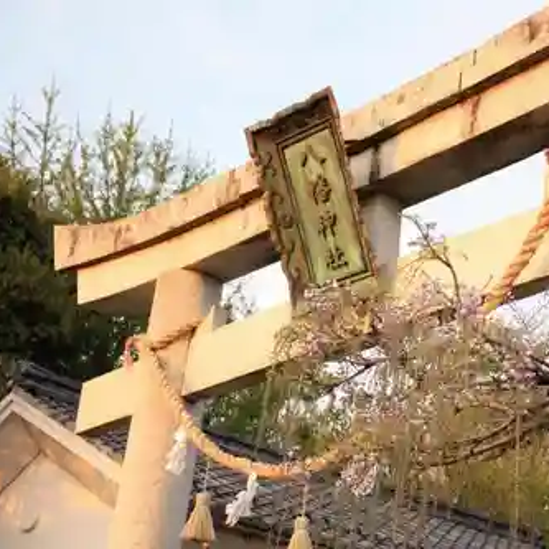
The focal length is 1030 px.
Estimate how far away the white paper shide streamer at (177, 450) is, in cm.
587.1
